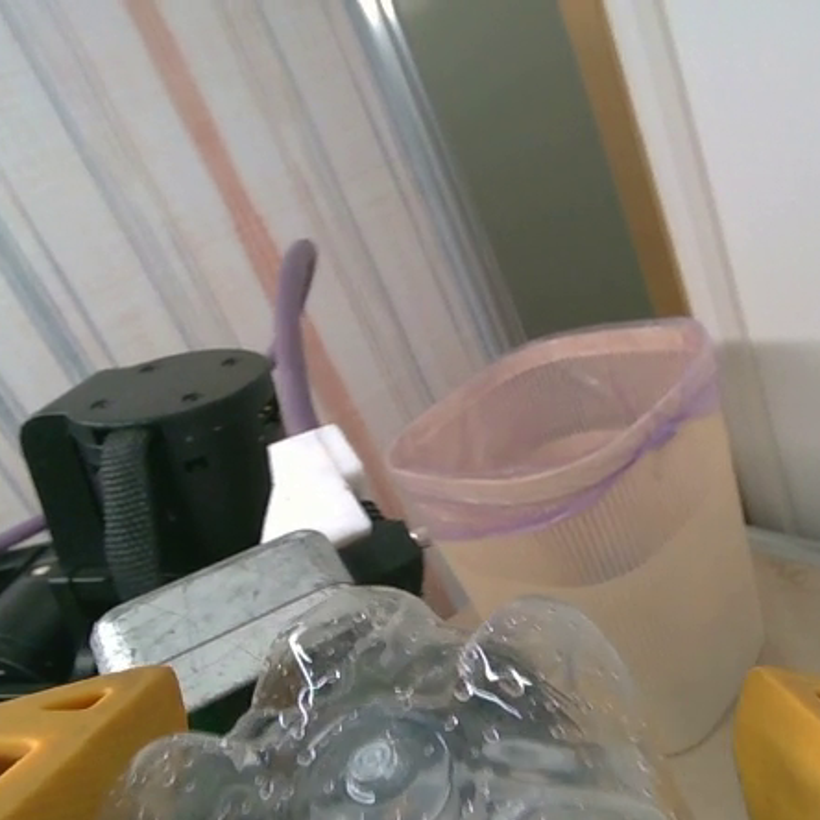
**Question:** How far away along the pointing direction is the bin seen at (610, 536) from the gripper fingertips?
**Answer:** 35.7 cm

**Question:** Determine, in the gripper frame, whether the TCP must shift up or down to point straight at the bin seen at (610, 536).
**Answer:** Down

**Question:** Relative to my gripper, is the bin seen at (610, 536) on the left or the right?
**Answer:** Right

